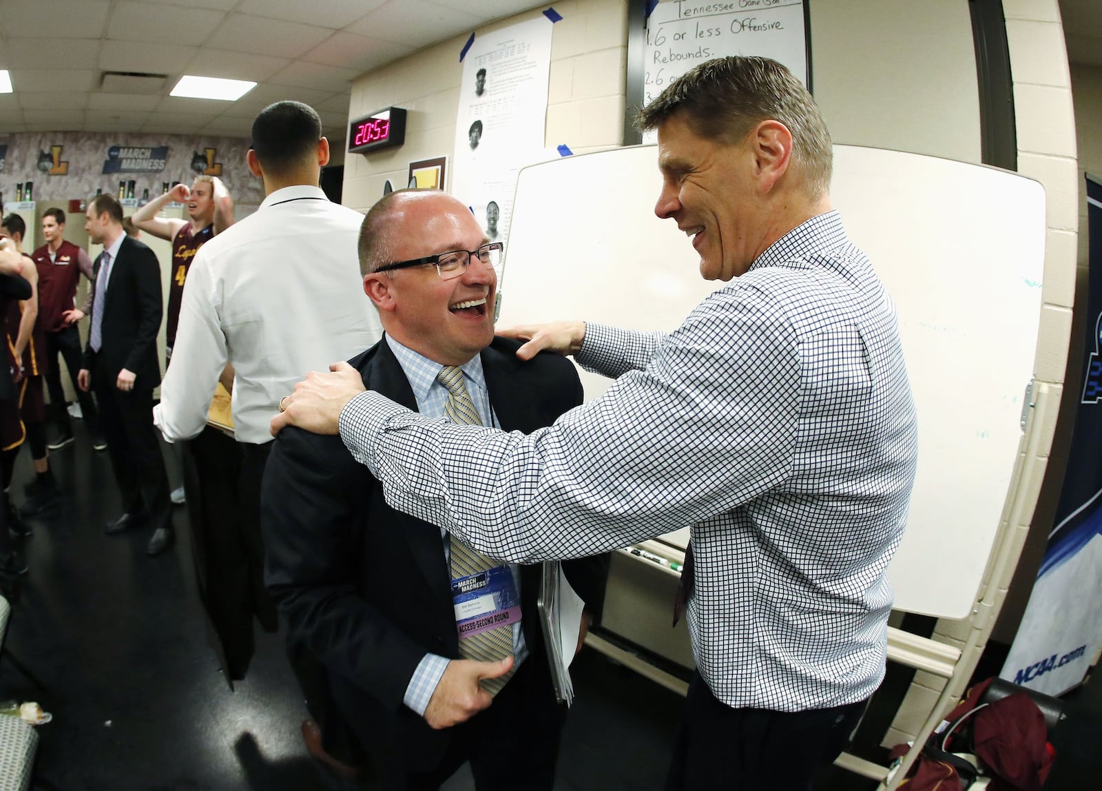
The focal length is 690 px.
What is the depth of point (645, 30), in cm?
256.8
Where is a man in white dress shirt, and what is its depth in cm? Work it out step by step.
Location: (268, 348)
Opposite edges: (229, 674), (303, 106)
Apparent span = √((303 - 229)² + (674 - 106)²) = 573 px
Actual span ≈ 151.4 cm
Distance = focal length · actual span / apparent span = 690 · 151.4 / 573 = 182.3 cm
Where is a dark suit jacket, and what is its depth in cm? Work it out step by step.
Location: (390, 553)
Opposite edges: (337, 702), (496, 338)
Apparent span = √((496 - 337)² + (702 - 338)²) = 397 px
Actual span ≈ 64.9 cm
Distance = focal length · actual span / apparent span = 690 · 64.9 / 397 = 112.8 cm
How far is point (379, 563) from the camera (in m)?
1.149
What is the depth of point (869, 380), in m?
0.885
